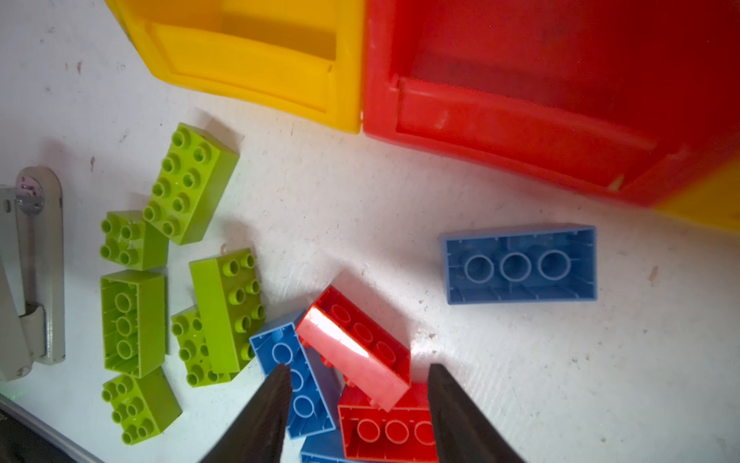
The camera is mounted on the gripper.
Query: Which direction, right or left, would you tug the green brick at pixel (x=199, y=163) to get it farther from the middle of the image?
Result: Left
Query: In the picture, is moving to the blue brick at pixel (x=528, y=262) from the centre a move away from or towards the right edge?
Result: Towards
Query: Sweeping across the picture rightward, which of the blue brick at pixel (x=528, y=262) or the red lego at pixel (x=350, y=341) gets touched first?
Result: The red lego
